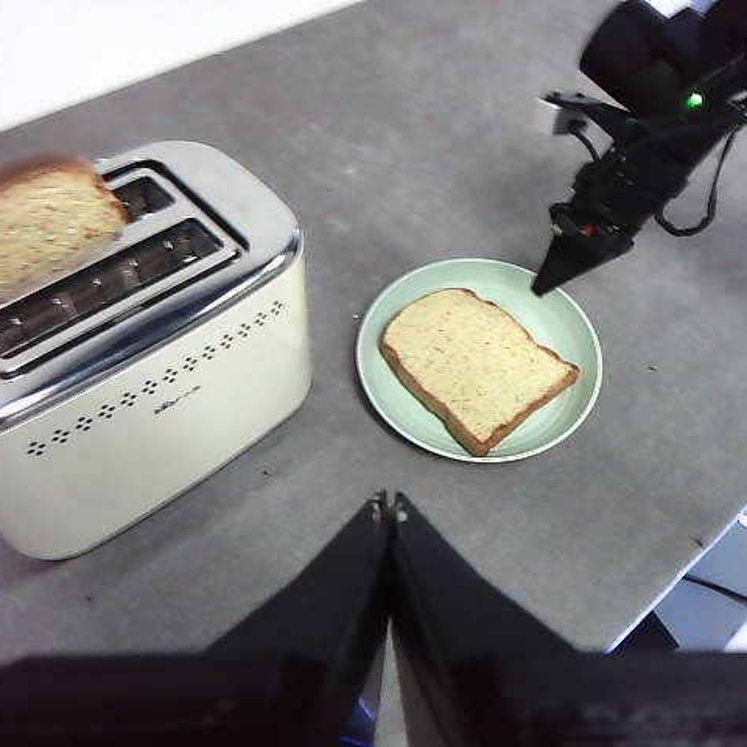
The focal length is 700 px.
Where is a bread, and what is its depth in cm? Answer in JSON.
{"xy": [461, 354], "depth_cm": 59.9}
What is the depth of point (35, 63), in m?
0.77
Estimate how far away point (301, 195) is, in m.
0.74
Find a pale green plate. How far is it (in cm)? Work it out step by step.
Location: (554, 319)
Endpoints: (357, 360), (601, 360)
Size in pixels = 601 - 357 = 244 px
Real size ≈ 21.0 cm
Distance from the camera = focal length * real size / size in pixels = 700 * 21.0 / 244 = 60.2 cm
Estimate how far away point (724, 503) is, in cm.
54.7
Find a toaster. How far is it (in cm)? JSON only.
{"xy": [77, 403], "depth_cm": 38.0}
